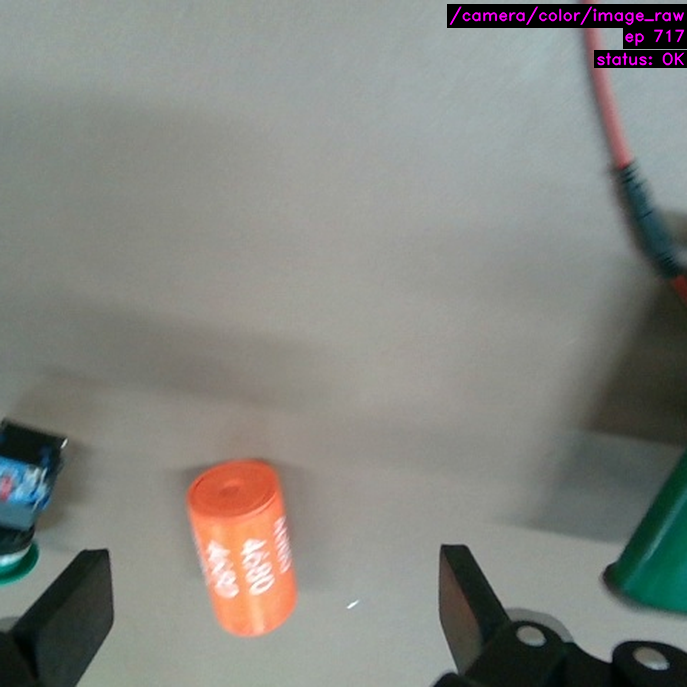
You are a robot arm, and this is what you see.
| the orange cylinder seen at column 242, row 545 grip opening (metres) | 0.046 |
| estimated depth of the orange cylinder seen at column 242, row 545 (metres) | 0.267 |
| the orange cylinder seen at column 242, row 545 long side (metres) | 0.094 |
